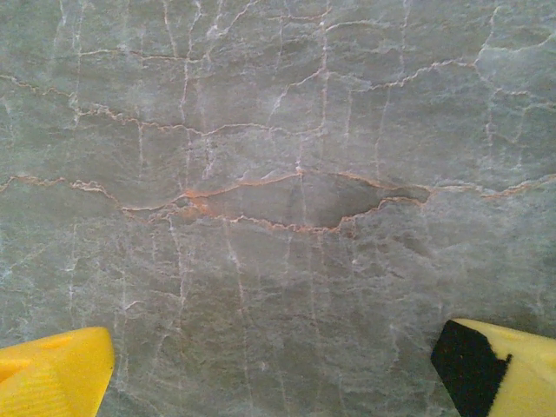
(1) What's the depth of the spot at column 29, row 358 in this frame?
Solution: roughly 0.072 m
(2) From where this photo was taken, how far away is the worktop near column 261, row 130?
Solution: roughly 0.106 m
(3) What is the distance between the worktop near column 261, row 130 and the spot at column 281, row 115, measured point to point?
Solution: roughly 0.008 m
